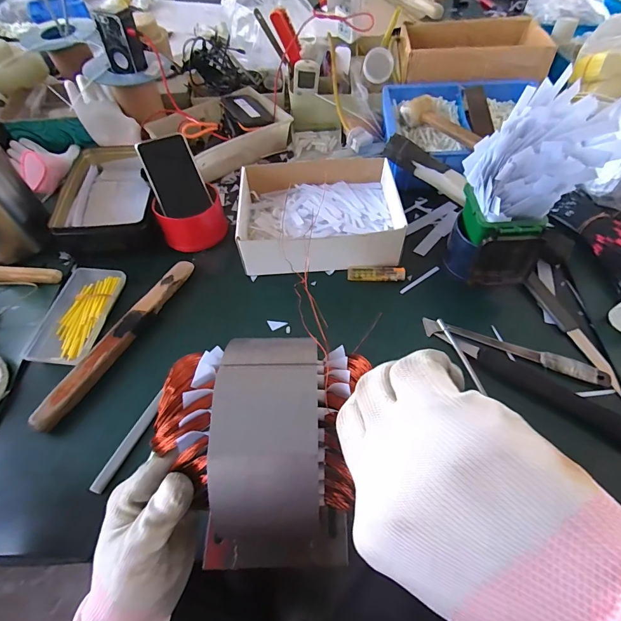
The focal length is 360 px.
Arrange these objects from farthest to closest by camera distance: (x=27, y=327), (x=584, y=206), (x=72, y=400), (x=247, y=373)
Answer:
(x=584, y=206)
(x=27, y=327)
(x=72, y=400)
(x=247, y=373)

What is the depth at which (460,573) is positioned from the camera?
0.404 feet

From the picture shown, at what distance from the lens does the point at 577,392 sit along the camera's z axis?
434mm

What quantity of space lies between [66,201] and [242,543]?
57.7 cm

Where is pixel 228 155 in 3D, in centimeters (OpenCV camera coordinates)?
(-15.5, -29.5, 68.6)

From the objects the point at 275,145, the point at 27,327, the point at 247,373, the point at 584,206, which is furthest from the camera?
the point at 275,145

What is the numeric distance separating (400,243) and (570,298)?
0.264 metres

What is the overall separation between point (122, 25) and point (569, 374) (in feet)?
2.886

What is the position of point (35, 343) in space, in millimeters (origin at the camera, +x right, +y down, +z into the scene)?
(-369, 44, 493)

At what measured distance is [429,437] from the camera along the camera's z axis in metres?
0.135

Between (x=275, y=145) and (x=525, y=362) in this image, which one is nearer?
(x=525, y=362)

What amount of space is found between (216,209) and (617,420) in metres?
0.608

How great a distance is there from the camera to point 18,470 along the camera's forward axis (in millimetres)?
412

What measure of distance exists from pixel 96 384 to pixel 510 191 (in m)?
0.563

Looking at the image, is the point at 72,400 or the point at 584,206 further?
the point at 584,206

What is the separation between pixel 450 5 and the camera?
1.255 metres

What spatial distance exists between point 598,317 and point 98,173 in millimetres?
859

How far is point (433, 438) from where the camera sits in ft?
0.439

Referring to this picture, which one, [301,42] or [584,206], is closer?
[584,206]

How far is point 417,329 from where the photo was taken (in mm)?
493

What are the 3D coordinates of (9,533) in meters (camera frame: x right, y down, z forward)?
(-0.310, 0.229, 0.380)

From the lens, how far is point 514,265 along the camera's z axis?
487 mm

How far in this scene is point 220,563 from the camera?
0.328m
